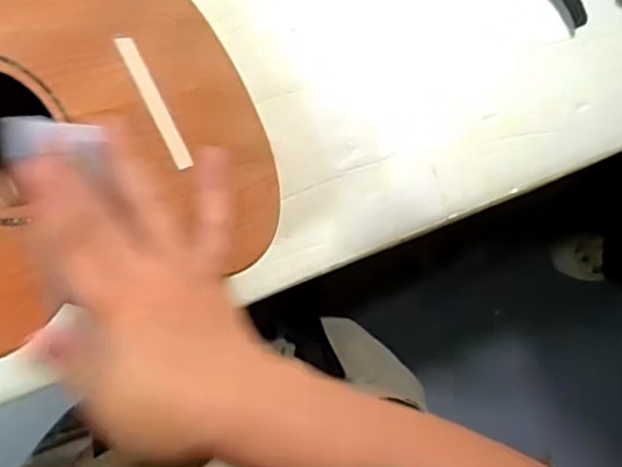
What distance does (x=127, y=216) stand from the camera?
11.06 inches

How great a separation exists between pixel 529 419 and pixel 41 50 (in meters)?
1.264

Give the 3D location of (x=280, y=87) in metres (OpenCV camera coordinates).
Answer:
(-0.026, -0.122, 0.497)

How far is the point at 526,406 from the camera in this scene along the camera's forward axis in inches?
52.52

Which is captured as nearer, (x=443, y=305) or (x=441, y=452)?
(x=441, y=452)

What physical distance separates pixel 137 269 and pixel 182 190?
0.045m

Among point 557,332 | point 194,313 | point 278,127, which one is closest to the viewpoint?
point 194,313

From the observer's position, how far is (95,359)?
0.248 meters

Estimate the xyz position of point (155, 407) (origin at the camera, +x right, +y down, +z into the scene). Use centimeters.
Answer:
(-6.4, 6.9, 25.9)

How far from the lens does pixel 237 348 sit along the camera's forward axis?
286 mm

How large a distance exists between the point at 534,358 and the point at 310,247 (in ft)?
3.175

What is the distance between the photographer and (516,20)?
0.531m

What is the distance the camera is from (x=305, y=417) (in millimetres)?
287

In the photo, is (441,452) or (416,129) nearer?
(441,452)

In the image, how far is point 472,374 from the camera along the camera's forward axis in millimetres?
1374

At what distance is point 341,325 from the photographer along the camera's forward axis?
591 millimetres

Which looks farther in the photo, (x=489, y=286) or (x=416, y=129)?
(x=489, y=286)

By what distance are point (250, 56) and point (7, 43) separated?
241 mm

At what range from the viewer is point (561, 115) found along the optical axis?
54.5 cm

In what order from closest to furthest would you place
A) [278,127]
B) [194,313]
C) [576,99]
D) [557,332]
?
[194,313] < [278,127] < [576,99] < [557,332]

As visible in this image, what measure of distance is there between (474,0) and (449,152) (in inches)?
5.47

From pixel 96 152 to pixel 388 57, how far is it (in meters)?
0.311

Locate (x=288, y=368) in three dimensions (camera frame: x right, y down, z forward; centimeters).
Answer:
(-1.2, 6.1, 29.7)
